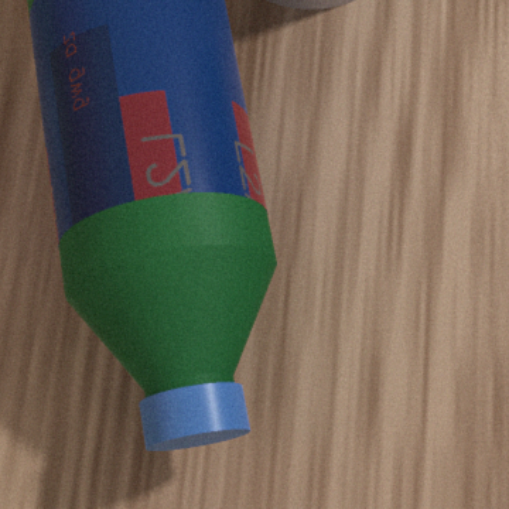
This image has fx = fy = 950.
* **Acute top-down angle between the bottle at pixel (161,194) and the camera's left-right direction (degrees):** 80 deg
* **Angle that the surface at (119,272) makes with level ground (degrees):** 40 deg
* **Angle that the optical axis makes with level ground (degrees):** 72 deg
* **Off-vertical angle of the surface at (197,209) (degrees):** 72 deg
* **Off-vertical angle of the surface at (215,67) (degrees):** 44 deg
